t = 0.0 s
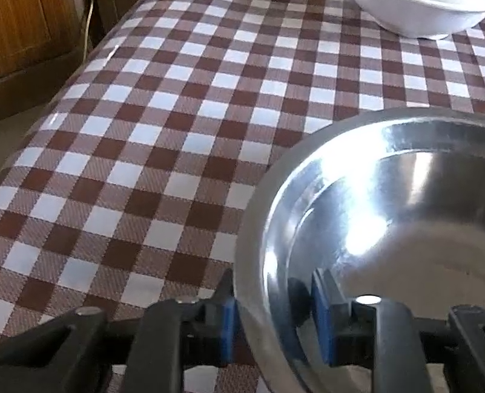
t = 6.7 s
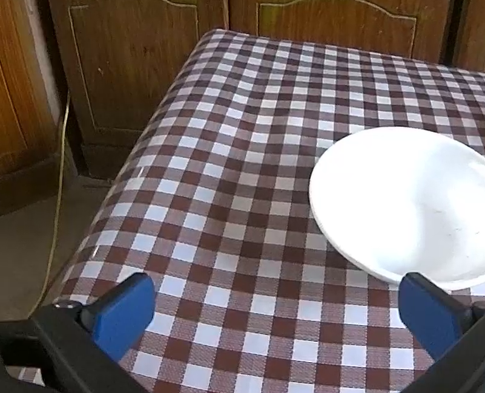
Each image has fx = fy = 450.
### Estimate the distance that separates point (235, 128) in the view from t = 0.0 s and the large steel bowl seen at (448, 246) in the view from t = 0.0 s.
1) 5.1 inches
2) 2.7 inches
1

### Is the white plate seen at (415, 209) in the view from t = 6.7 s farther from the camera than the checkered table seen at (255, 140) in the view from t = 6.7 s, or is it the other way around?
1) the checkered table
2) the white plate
1

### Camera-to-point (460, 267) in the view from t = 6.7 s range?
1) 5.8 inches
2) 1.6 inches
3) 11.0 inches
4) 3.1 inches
3

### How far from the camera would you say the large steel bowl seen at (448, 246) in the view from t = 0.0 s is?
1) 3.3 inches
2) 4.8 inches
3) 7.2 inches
3

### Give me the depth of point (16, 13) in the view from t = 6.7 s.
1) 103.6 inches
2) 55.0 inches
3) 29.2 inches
3

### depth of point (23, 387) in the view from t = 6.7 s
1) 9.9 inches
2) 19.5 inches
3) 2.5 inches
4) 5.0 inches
3

